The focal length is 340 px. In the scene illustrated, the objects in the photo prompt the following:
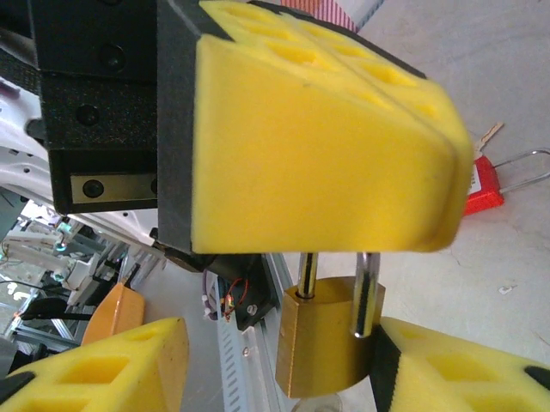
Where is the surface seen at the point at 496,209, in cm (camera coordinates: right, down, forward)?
(17.8, 0.2, 26.4)

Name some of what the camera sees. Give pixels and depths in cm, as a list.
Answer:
- brass padlock (320,347): 7.4 cm
- red tag (484,189): 25.8 cm

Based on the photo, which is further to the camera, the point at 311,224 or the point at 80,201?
the point at 80,201

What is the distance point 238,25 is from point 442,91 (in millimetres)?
39

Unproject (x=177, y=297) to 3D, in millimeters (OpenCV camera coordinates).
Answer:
(-178, 172, 642)

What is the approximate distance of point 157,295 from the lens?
723 mm

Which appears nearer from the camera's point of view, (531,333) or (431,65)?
(531,333)

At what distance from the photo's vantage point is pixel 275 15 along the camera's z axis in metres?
0.08

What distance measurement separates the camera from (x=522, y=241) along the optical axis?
23.8 cm

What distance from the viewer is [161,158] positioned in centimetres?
7.6

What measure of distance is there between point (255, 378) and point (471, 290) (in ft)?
0.80

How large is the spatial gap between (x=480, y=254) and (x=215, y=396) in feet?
1.12

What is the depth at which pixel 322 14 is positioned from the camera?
0.63 m

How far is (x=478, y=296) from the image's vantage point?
243 millimetres

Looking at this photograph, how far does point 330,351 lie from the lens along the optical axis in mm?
75

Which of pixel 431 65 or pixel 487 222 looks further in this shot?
pixel 431 65

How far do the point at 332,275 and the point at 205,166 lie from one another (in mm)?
332

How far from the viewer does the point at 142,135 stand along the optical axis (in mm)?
97
